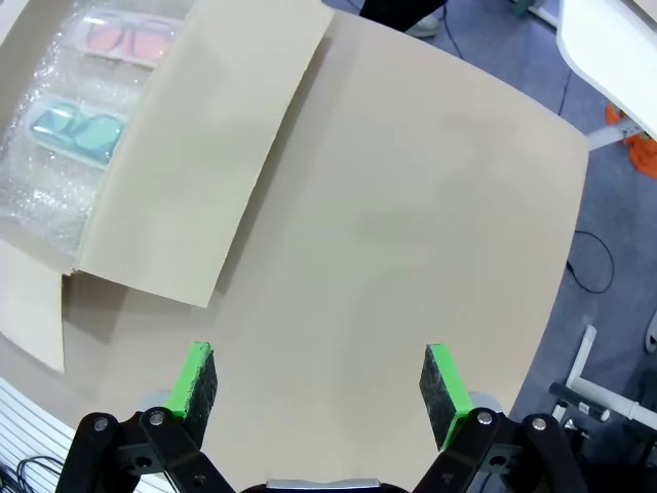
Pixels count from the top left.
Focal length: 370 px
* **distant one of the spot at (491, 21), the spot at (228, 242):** the spot at (491, 21)
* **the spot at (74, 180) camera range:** 35.1 cm
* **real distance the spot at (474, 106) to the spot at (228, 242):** 31.0 cm
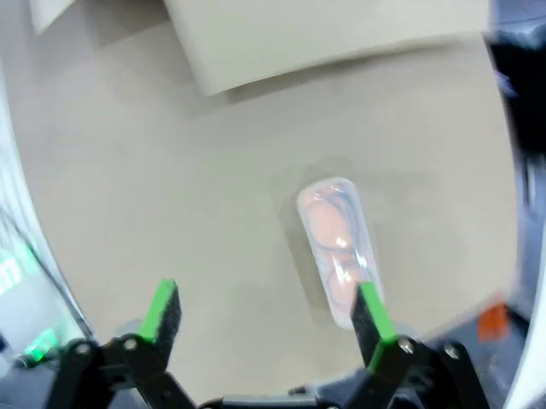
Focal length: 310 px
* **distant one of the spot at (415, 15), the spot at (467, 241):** the spot at (467, 241)
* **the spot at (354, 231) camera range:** 32.5 cm
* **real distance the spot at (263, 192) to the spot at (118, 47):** 21.3 cm
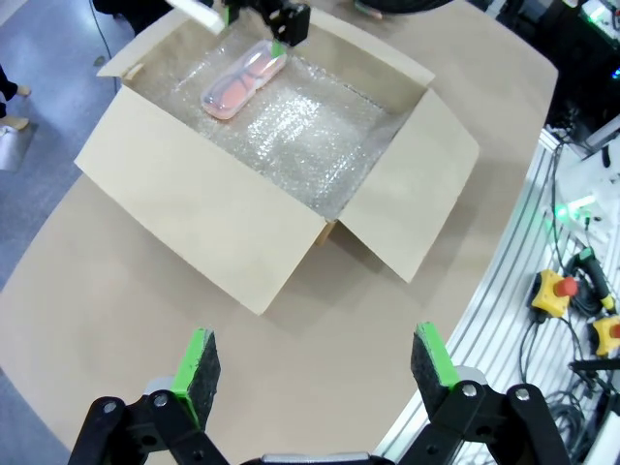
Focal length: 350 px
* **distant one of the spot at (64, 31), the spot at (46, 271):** the spot at (64, 31)
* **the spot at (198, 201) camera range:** 39.3 cm
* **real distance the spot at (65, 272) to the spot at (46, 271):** 4.0 cm
